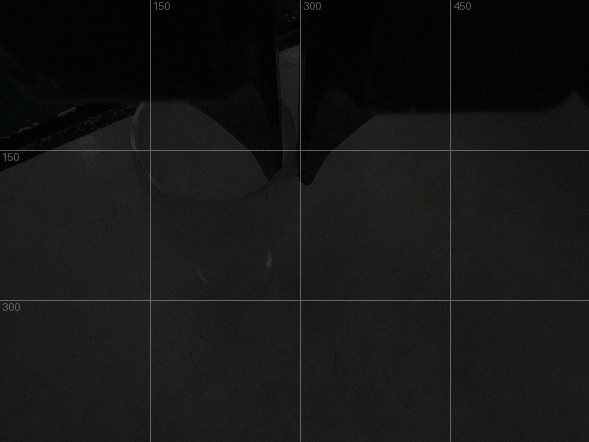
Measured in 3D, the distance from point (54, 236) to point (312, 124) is 30.5cm.
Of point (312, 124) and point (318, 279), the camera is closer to point (312, 124).
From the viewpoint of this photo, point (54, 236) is 30.8cm away.
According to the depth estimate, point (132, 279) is 29.3cm from the camera.
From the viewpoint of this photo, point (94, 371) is 26.9cm away.
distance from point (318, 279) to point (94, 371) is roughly 18.5cm
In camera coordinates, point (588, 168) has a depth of 31.6cm.
